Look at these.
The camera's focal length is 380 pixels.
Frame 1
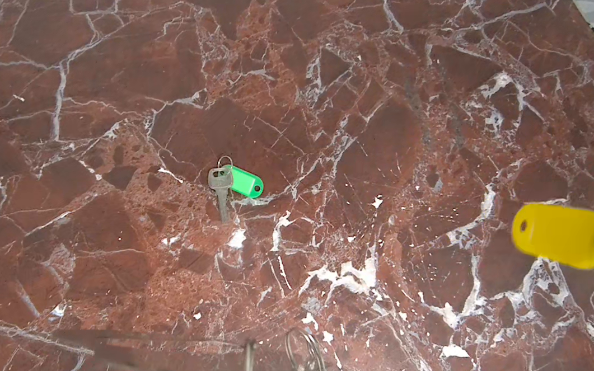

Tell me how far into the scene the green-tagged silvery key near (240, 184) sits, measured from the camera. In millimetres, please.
384
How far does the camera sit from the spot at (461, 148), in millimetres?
472
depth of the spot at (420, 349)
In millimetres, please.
394
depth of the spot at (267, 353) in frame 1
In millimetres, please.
352
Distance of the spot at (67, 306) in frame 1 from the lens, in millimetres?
313
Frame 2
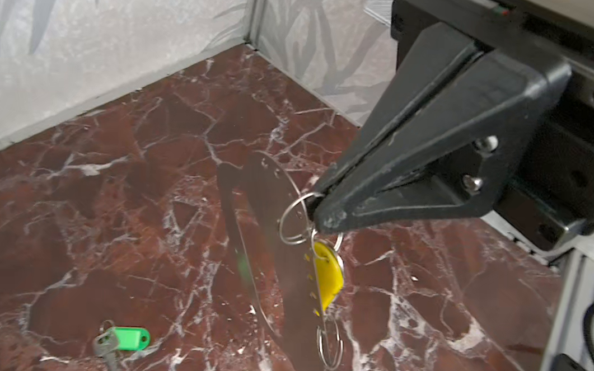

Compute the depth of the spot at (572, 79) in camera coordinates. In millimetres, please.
138
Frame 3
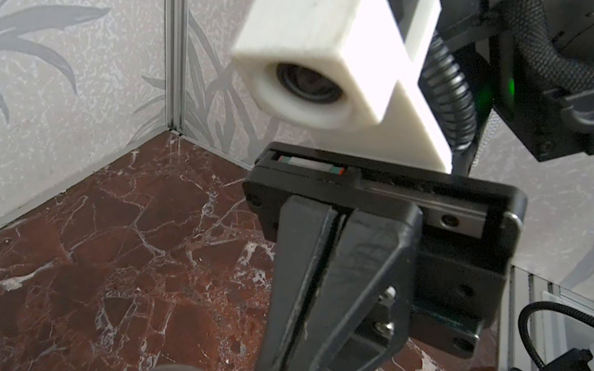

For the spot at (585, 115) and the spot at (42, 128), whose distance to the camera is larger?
spot at (42, 128)
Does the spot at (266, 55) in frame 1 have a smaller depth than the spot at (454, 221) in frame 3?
No
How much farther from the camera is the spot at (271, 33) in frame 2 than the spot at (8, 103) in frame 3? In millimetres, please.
347
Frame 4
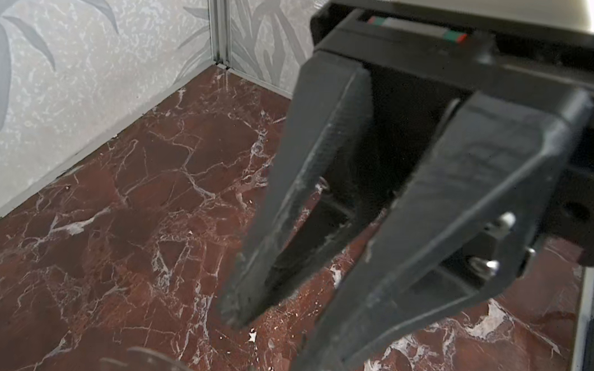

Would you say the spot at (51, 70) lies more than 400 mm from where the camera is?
Yes
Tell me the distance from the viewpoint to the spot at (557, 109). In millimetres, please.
90
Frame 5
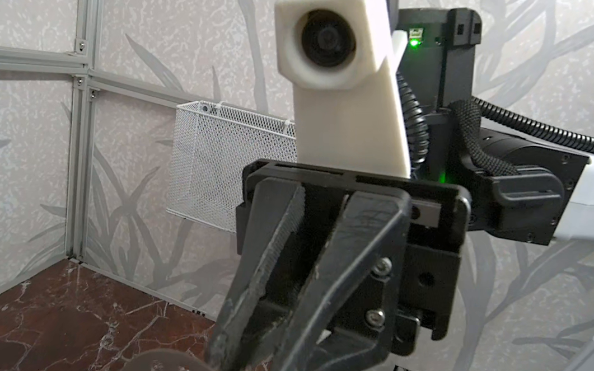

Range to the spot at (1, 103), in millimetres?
571
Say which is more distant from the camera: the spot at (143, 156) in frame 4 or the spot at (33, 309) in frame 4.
spot at (143, 156) in frame 4
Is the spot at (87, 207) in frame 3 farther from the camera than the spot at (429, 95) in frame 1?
Yes
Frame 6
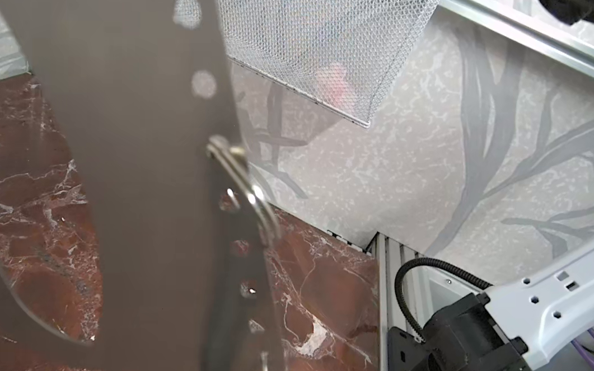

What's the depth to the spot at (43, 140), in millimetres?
523
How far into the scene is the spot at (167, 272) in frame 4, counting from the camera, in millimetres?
481
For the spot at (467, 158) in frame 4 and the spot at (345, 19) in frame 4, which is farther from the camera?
spot at (345, 19) in frame 4
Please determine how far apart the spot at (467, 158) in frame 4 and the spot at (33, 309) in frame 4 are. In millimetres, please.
516
